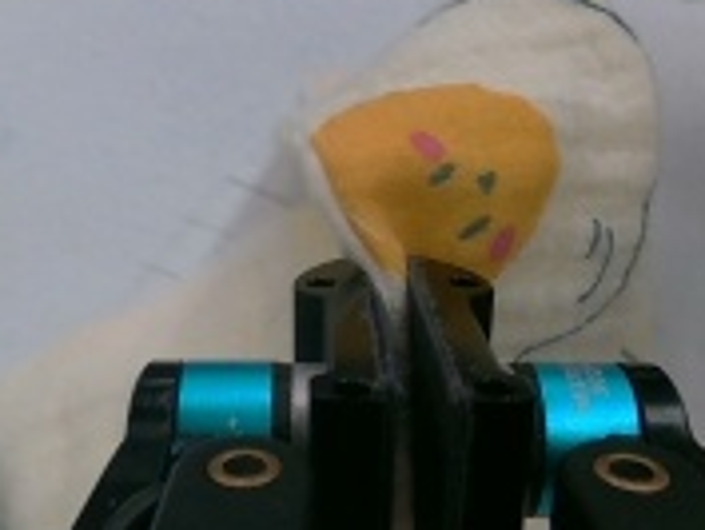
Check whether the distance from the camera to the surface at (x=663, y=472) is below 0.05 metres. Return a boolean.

false

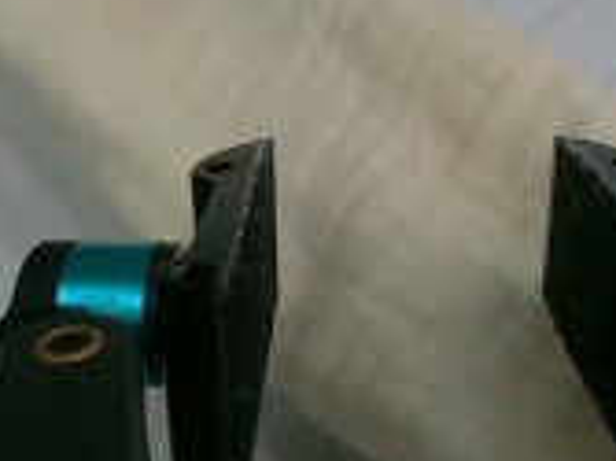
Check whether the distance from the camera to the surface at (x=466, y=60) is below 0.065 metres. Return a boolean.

false

